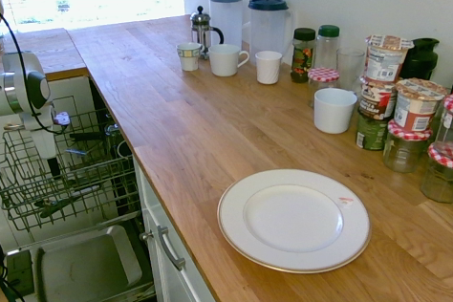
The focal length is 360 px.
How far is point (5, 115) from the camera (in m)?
0.834
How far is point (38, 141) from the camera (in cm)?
90.2
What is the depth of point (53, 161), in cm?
99.7
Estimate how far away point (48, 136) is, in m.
0.909
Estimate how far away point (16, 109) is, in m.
0.827
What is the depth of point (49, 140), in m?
0.911
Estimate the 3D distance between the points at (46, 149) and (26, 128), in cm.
6.7
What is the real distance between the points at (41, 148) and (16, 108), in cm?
12.3
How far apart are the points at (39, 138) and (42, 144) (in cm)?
1.8
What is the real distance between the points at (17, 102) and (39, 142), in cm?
12.4
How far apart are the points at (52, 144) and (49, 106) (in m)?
0.105
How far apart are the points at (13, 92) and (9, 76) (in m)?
0.039
